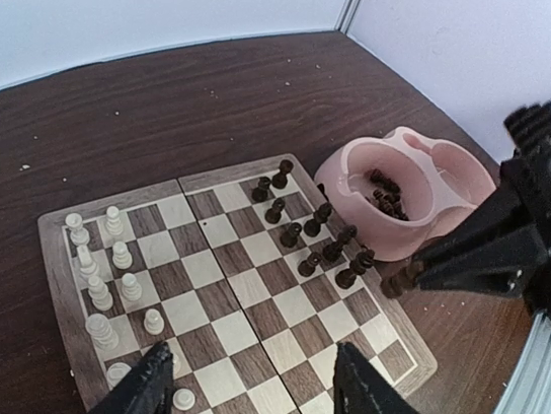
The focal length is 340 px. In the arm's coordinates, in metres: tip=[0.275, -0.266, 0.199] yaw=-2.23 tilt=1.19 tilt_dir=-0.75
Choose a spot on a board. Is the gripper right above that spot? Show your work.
Board: at (254, 330)
Spot straight below the gripper: (204, 406)
Gap right in the picture ≈ 0.037 m
Gap up in the picture ≈ 0.065 m
Picture right, in the arm's axes = (cos(yaw), sin(yaw)) = (cos(-2.23), sin(-2.23)) = (-0.612, -0.790)
Picture up, in the arm's axes = (-sin(yaw), cos(yaw)) = (0.790, -0.612)
Move = gap right × picture right + gap up × picture up = 0.037 × (-0.612, -0.790) + 0.065 × (0.790, -0.612) = (0.029, -0.069) m
New position = tip + move = (0.275, -0.266) + (0.029, -0.069) = (0.304, -0.335) m
Distance to move = √(0.029² + (-0.069)²) = 0.075 m
Lined up (within 0.02 m)? 0.075 ≥ 0.02, so no
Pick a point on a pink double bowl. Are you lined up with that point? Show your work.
Pink double bowl: at (443, 182)
Spot straight below the gripper: (204, 406)
Gap right in the picture ≈ 0.281 m
Gap up in the picture ≈ 0.249 m
Picture right, in the arm's axes = (cos(yaw), sin(yaw)) = (cos(-2.23), sin(-2.23)) = (-0.612, -0.790)
Picture up, in the arm's axes = (-sin(yaw), cos(yaw)) = (0.790, -0.612)
Move = gap right × picture right + gap up × picture up = 0.281 × (-0.612, -0.790) + 0.249 × (0.790, -0.612) = (0.025, -0.374) m
New position = tip + move = (0.275, -0.266) + (0.025, -0.374) = (0.300, -0.640) m
Distance to move = √(0.025² + (-0.374)²) = 0.375 m
Lined up (within 0.02 m)? 0.375 ≥ 0.02, so no
